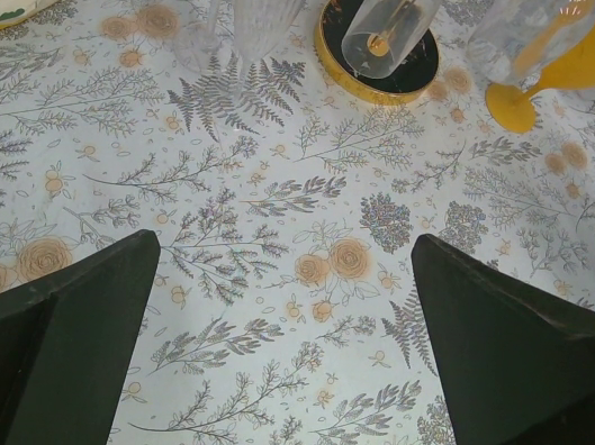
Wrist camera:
For the patterned cloth at (284, 339) to reach the yellow disc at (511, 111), which vertical direction in the image does it need to move? Format: JSON
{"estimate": "up"}

Can you confirm whether the yellow disc is narrower than 5.4 cm? Format: JSON
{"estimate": false}

The patterned cloth at (284, 339) is where the yellow disc has to end up. Which way does it move, left or right? Format: JSON
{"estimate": "left"}

What depth direction, closer to the camera or farther from it, takes the patterned cloth at (284, 339) to the yellow disc? Format: JSON
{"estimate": "farther"}

